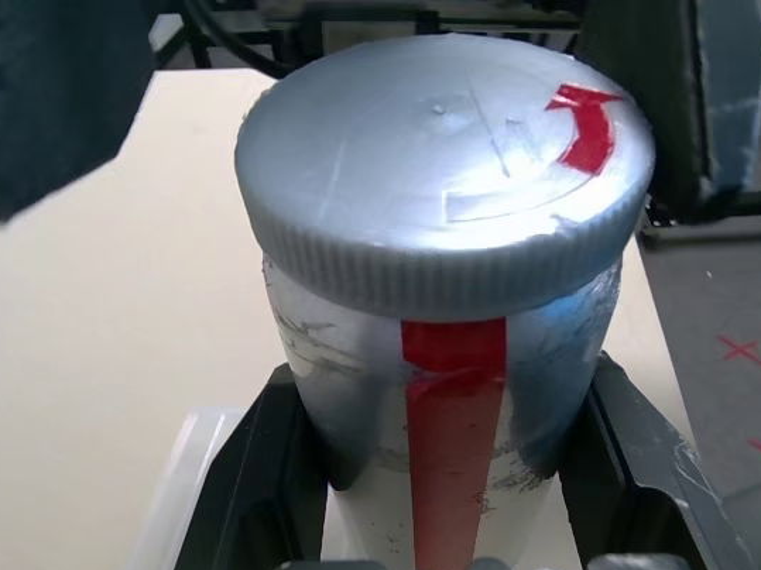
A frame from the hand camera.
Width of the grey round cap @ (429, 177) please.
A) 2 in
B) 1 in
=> A)
